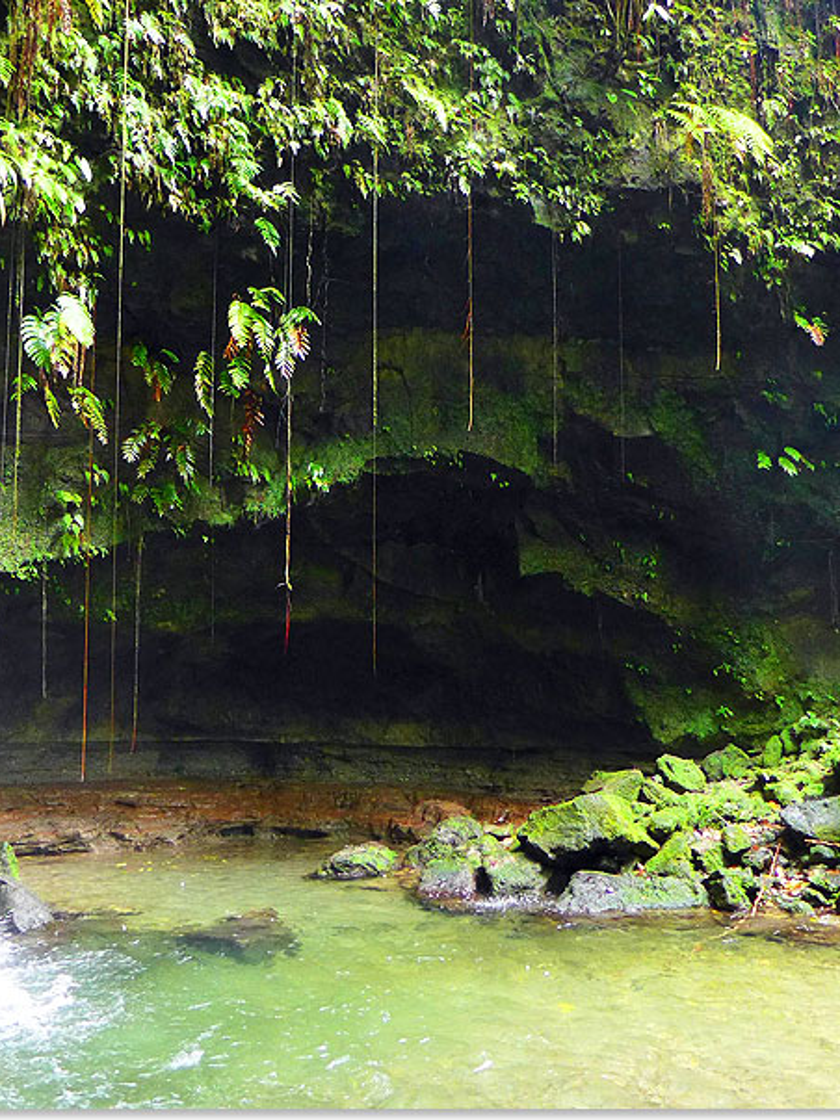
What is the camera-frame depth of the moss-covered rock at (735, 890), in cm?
698.0
